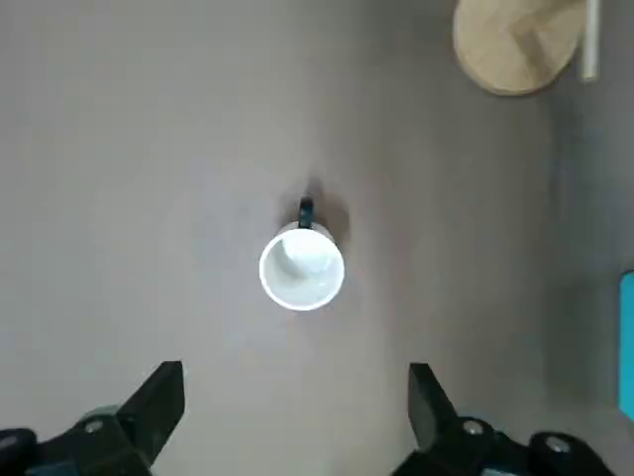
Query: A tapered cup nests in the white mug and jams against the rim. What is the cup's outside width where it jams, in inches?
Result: 3.6
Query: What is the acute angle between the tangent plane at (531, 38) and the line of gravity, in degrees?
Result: 89
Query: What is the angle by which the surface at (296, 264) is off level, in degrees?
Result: 1
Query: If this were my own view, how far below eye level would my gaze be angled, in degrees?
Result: 78
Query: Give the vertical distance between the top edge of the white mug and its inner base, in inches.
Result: 3.0
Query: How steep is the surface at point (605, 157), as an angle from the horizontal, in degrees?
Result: 0
